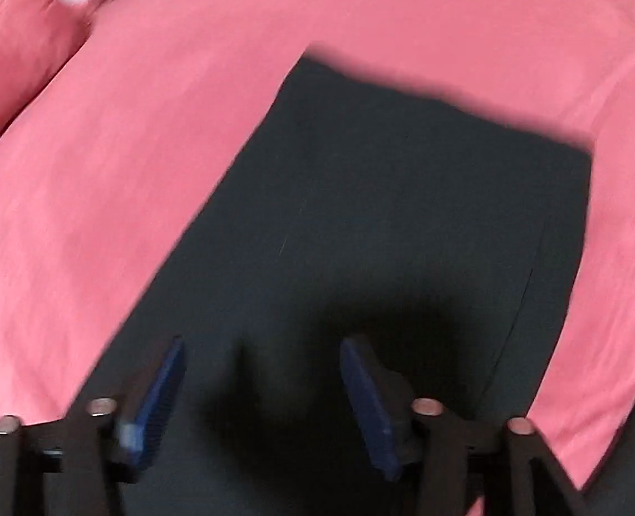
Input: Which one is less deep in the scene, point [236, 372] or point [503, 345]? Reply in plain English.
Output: Measured from the camera, the closer of point [236, 372] and point [503, 345] is point [503, 345].
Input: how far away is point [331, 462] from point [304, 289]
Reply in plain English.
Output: The direct distance between point [304, 289] and point [331, 462] works out to 0.090 m.
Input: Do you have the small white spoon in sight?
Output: no
